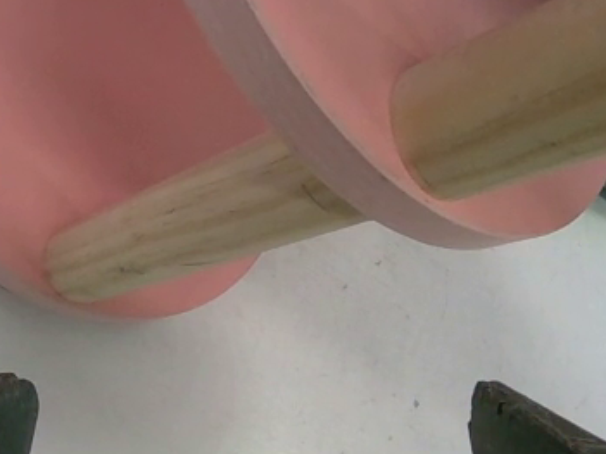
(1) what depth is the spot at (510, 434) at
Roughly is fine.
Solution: Its depth is about 12 centimeters.
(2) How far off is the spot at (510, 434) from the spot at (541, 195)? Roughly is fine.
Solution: About 9 centimeters, straight-line.
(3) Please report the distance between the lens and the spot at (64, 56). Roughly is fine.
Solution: Its depth is about 30 centimeters.
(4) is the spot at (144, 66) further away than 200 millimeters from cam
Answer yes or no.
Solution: yes
